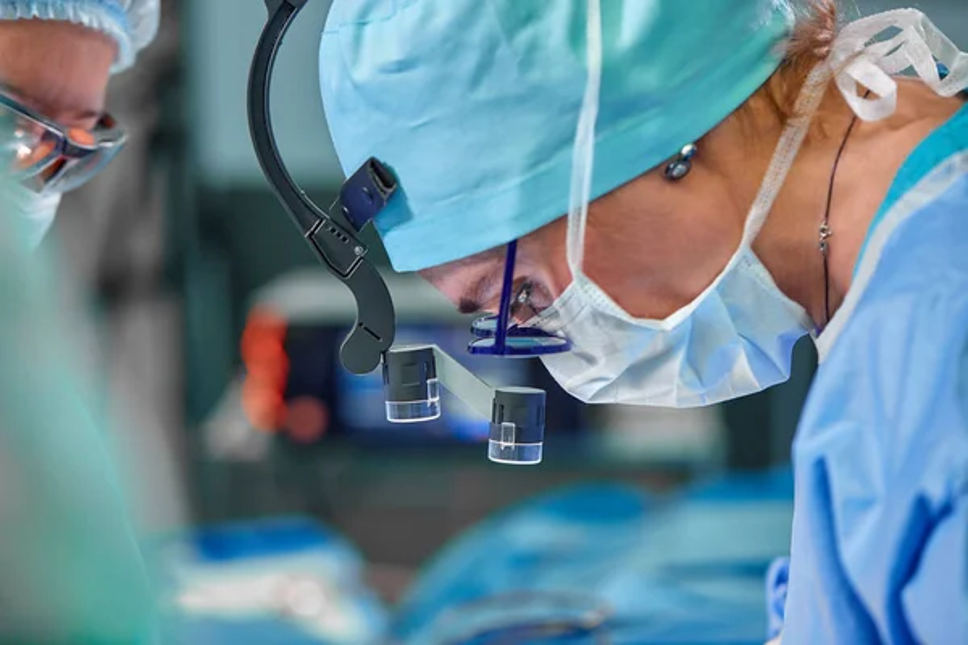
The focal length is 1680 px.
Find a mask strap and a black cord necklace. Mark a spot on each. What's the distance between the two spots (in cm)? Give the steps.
Mask strap: at (786, 150), depth ≈ 72.0 cm
Black cord necklace: at (826, 224), depth ≈ 71.7 cm
Difference across the image ≈ 3.6 cm
Depth difference = 72.0 - 71.7 = 0.3 cm
Distance = sqrt(difference across the image^2 + depth difference^2) = sqrt(3.6^2 + 0.3^2) = 3.6 cm
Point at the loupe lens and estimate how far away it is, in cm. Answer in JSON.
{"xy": [412, 384], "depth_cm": 75.4}
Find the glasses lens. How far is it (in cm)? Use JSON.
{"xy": [520, 345], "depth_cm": 74.6}
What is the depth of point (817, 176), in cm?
71.8
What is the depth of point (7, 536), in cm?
55.8
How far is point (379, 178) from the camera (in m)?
0.735
